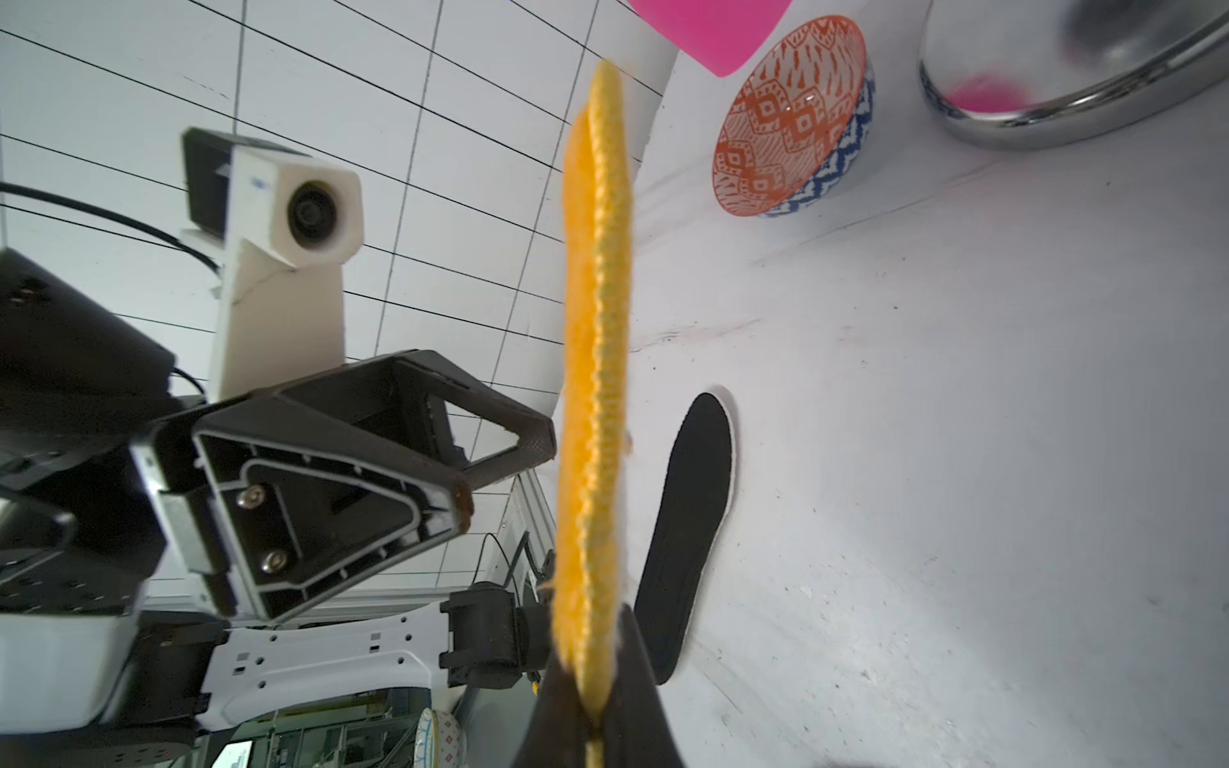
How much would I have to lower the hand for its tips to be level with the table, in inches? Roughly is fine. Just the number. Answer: 8
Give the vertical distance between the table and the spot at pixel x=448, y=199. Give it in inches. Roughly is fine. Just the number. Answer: 9
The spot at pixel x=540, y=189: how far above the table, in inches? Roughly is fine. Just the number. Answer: 4
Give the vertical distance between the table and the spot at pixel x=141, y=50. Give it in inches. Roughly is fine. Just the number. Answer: 20
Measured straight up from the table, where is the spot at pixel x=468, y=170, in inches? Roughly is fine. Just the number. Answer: 8
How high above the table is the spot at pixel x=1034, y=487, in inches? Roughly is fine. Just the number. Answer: 0
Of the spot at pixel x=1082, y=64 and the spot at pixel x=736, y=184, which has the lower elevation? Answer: spot at pixel x=1082, y=64
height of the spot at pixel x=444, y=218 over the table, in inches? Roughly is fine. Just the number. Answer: 9
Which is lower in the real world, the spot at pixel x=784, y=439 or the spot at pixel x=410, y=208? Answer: spot at pixel x=784, y=439
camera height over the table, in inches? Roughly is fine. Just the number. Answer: 11
